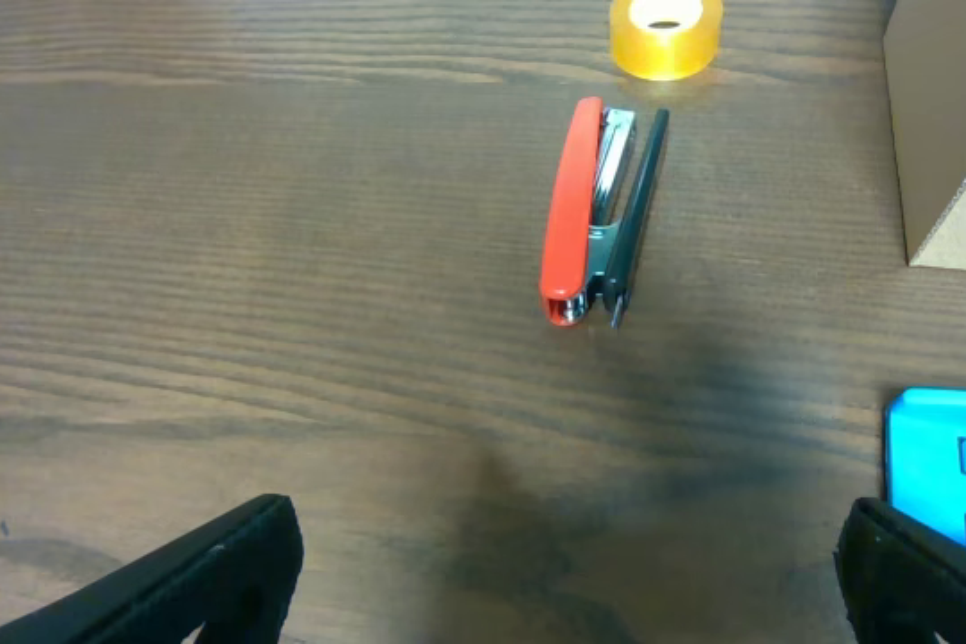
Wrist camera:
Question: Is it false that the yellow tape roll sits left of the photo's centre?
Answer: Yes

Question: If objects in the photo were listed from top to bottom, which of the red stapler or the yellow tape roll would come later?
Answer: The red stapler

